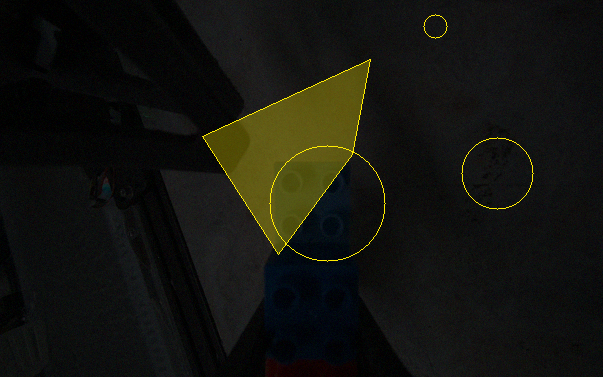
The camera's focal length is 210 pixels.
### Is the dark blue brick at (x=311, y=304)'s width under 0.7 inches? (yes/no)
No

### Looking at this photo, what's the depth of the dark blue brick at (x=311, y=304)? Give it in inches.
2.8

